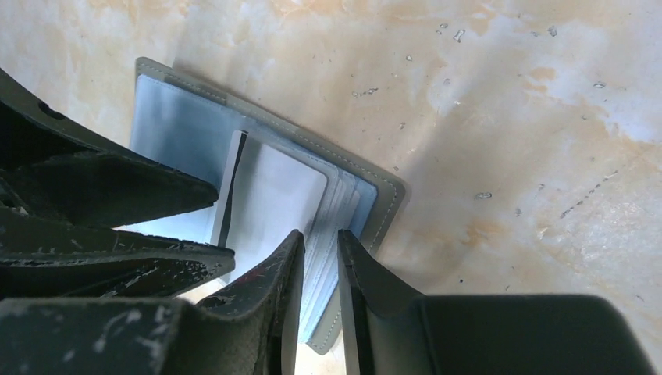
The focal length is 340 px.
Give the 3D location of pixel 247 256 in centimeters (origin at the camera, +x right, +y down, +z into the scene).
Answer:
(-4.5, 3.6, 18.1)

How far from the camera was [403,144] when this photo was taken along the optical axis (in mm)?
137

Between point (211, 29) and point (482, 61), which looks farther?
point (211, 29)

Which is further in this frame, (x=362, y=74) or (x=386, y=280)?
(x=362, y=74)

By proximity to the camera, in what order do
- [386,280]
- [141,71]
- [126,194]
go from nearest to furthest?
1. [386,280]
2. [126,194]
3. [141,71]

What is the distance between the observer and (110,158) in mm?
145

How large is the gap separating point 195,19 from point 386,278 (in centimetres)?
16.6

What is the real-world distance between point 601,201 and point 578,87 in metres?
0.04

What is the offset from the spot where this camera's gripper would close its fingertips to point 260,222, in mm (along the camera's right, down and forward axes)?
(-32, -4, 24)

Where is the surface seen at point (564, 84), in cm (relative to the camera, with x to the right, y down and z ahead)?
(7.5, -3.4, 10.8)

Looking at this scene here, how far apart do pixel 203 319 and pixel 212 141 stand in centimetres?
15.3

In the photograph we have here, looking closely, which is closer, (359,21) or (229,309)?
(229,309)

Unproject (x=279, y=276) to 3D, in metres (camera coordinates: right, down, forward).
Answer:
(-0.014, 0.024, 0.093)

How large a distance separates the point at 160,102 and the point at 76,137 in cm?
5.7

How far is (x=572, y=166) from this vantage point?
0.11 m

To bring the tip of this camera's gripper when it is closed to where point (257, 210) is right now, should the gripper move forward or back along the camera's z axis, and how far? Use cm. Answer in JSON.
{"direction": "forward", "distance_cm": 2.4}

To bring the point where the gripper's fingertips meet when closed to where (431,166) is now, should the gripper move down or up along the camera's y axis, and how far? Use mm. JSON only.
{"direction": "up", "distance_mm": 30}

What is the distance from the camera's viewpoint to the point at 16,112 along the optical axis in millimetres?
120

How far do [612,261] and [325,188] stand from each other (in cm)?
10.9

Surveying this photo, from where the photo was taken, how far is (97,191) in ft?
0.50

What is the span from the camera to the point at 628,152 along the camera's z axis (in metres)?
0.10

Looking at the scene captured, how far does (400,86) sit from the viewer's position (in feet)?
0.44

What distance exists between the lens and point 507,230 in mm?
125

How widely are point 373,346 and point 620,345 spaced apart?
4.1cm

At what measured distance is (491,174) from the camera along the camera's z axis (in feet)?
0.41

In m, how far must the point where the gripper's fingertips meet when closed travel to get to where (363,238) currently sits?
0.02

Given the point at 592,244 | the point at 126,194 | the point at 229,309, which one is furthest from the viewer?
the point at 126,194
